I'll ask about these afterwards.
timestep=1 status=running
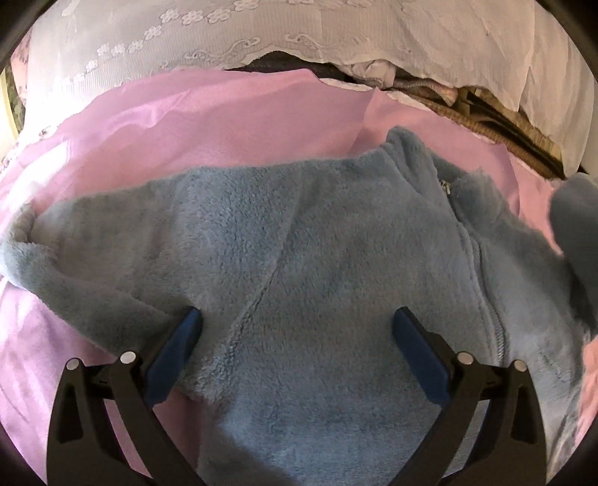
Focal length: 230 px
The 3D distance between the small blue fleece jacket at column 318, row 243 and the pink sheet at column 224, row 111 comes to 8.4 inches.
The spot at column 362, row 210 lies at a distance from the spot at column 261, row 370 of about 4.1 inches.
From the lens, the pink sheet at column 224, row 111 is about 8.9 inches away.
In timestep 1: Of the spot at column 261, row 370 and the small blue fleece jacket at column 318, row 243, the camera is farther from the small blue fleece jacket at column 318, row 243.
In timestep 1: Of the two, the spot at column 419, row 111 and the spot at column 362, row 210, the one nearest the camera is the spot at column 362, row 210.
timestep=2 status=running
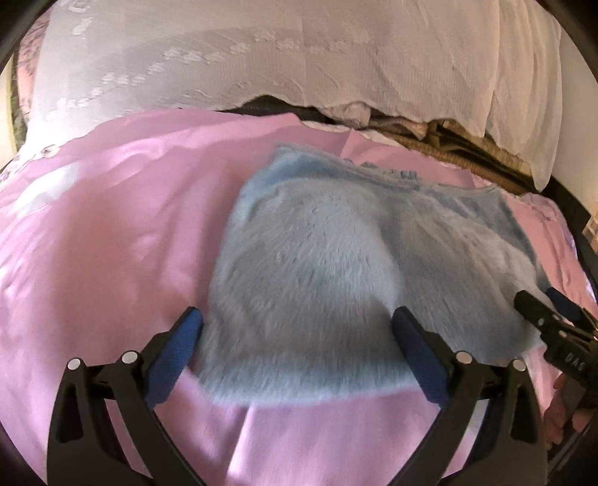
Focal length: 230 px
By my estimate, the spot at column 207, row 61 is 14.7 inches from the camera.
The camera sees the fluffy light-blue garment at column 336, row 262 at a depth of 5.2 inches.
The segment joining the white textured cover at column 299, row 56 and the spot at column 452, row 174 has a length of 15.7 inches.
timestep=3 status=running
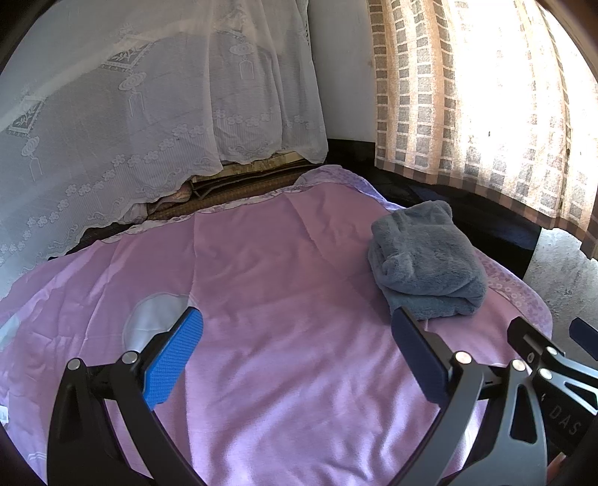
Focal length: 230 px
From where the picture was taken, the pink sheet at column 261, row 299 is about 13.8 inches away.
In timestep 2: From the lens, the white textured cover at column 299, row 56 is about 14.9 inches away.
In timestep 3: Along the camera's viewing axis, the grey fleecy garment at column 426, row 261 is 11.4 inches out.
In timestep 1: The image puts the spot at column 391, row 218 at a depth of 5.4 inches.
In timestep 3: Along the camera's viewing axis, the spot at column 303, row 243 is 18.8 inches out.
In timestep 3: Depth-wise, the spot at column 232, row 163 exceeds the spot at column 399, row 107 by 7.1 inches.
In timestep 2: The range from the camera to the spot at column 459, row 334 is 4.0 inches.
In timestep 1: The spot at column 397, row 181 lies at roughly 6.2 inches from the camera.
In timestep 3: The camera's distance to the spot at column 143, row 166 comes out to 22.7 inches.
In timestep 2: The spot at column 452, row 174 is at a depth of 12.7 inches.
